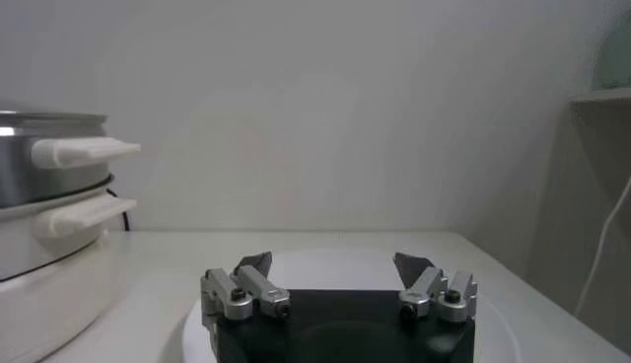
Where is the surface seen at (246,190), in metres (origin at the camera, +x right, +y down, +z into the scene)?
(-0.140, 0.015, 0.625)

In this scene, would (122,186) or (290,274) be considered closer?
(290,274)

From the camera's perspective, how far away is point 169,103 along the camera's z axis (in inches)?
23.48

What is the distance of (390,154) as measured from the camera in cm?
63.0

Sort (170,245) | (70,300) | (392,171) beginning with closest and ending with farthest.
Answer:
(70,300) < (170,245) < (392,171)

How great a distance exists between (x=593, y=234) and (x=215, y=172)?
0.811 metres

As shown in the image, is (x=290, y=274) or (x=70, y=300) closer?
(x=70, y=300)

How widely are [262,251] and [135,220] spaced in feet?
0.892

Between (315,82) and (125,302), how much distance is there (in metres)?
0.449

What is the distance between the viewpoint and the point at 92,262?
1.085 feet

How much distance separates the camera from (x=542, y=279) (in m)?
0.718

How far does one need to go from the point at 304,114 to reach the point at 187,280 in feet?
1.123

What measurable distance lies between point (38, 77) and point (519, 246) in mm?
1003

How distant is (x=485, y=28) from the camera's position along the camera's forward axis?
586 millimetres

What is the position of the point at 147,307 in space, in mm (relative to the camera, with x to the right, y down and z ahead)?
(-205, 148, 382)

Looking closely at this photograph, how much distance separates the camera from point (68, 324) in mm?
304

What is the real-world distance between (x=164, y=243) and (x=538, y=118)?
753 mm

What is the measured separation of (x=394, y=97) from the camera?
1.990ft

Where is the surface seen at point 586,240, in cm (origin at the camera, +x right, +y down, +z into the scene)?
(58.5, 12.5, 70.1)

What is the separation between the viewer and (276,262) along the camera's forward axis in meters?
0.438

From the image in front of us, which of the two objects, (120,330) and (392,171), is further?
(392,171)

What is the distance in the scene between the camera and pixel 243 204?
2.068 ft

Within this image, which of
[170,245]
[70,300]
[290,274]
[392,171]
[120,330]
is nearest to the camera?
[70,300]
